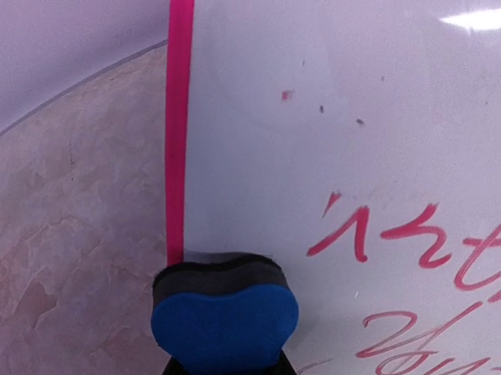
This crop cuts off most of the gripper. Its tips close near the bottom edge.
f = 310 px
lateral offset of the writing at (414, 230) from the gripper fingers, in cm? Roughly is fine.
Probably 5 centimetres to the right.
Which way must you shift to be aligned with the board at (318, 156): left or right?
The answer is right.
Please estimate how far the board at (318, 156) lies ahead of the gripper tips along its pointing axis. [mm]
Approximately 8 millimetres.
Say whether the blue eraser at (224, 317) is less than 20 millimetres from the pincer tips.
Nope.
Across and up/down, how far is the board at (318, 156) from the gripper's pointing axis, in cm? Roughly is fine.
Move 2 centimetres to the right and 7 centimetres up.
